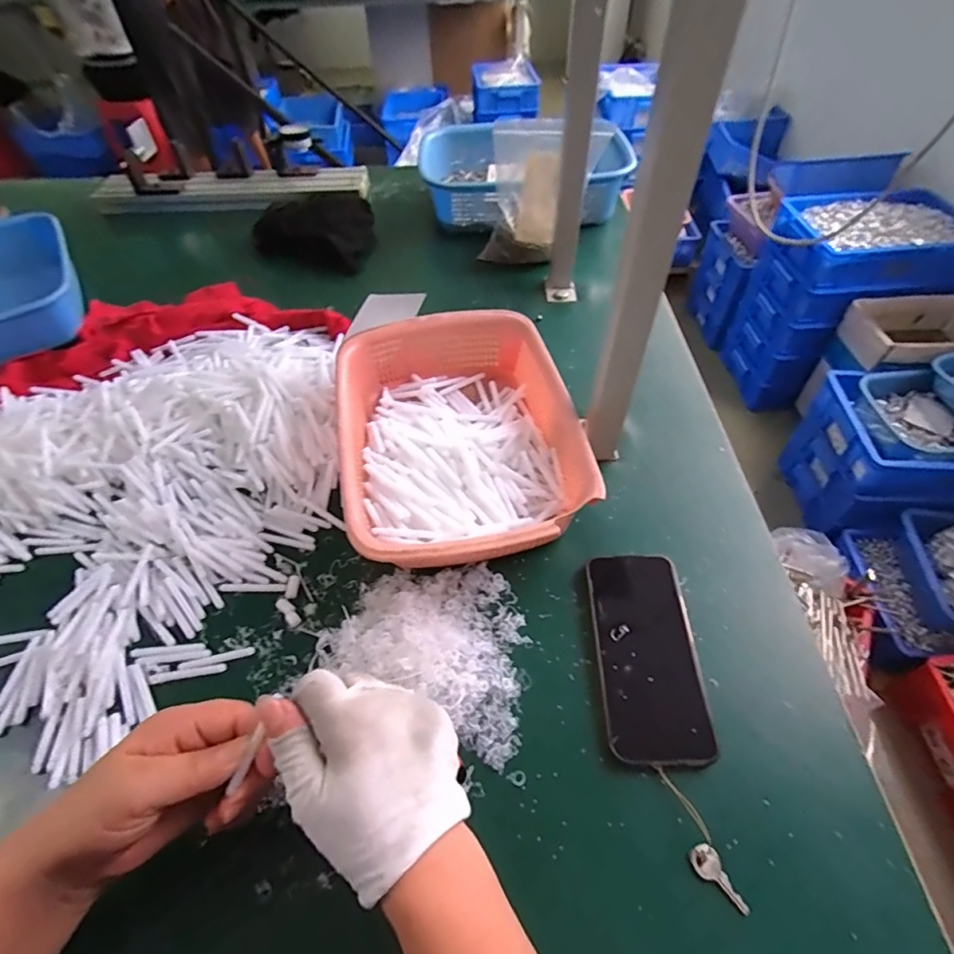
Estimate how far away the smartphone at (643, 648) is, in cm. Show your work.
Opposite edges: (638, 555), (665, 767)
Physical size across the line of sight ≈ 17.1 cm
Apparent size = sqrt((665 - 638)^2 + (767 - 555)^2) = 214 px
Focal length ≈ 510 px
Distance = focal length * physical size / apparent size = 510 * 17.1 / 214 = 40.8 cm
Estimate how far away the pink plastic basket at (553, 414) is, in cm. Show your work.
Opposite edges: (340, 474), (603, 476)
Physical size across the line of sight ≈ 26.1 cm
Apparent size = sqrt((603 - 340)^2 + (476 - 474)^2) = 263 px
Distance = focal length * physical size / apparent size = 510 * 26.1 / 263 = 50.6 cm
